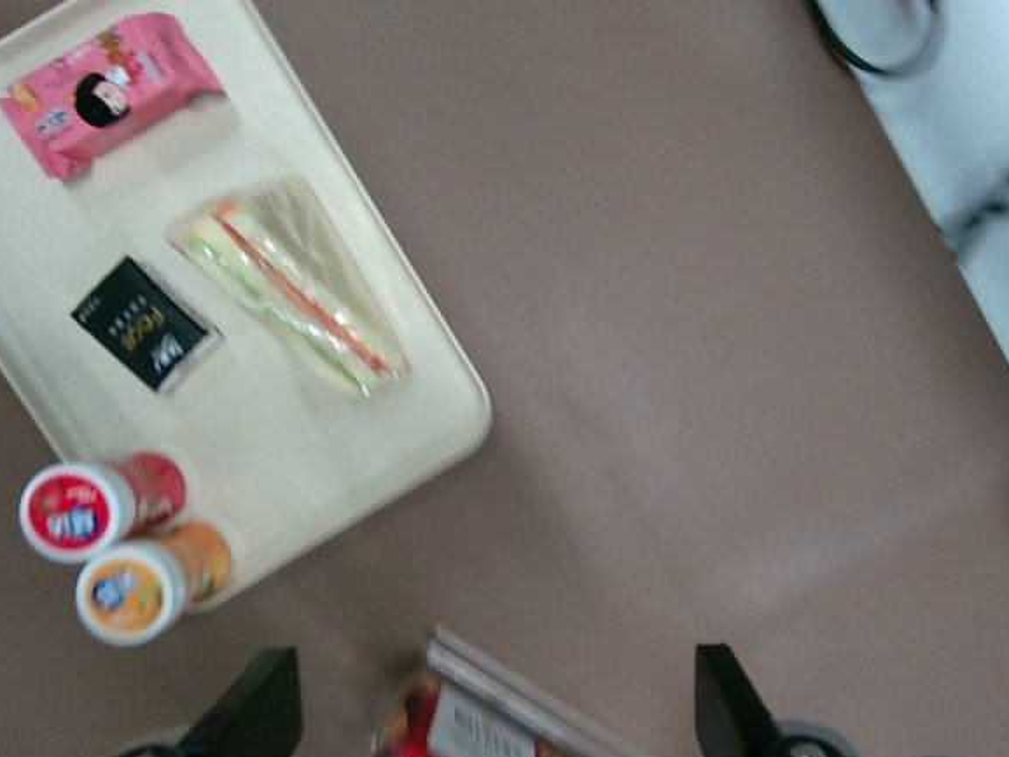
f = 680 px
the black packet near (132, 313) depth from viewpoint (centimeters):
42.0
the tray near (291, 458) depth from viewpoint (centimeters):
45.8
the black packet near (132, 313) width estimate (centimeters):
7.3
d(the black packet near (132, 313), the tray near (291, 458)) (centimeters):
13.3
